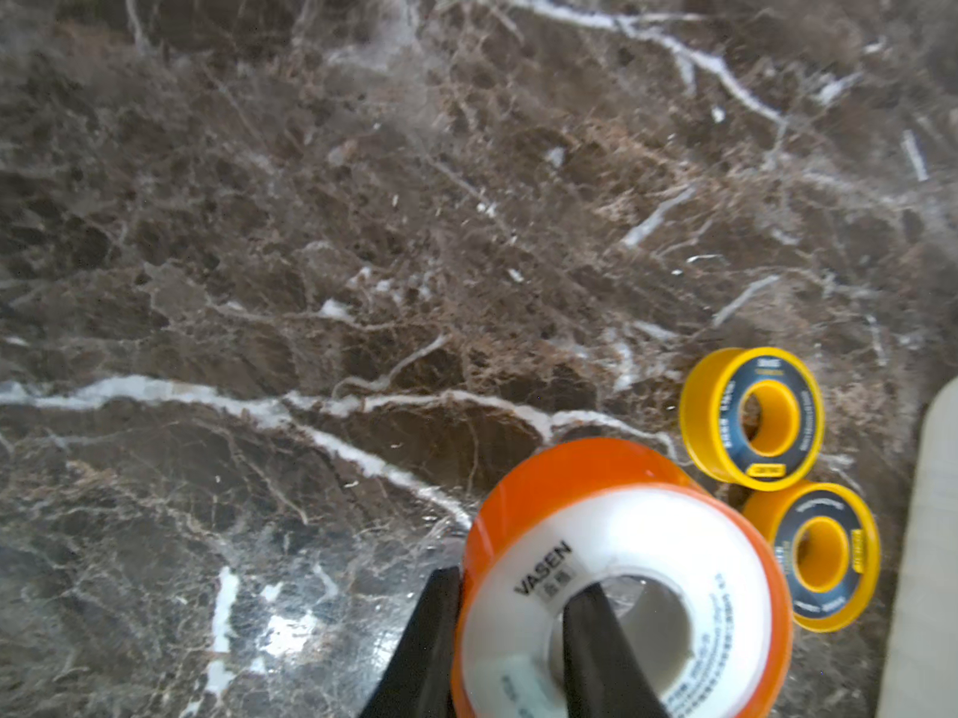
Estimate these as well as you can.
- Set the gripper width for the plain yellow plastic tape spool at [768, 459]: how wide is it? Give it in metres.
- 0.059 m
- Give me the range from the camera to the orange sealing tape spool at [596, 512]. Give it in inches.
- 3.1 in
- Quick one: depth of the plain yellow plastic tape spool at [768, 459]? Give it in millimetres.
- 163 mm
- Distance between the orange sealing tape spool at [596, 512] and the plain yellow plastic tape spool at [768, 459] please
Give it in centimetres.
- 12.2 cm
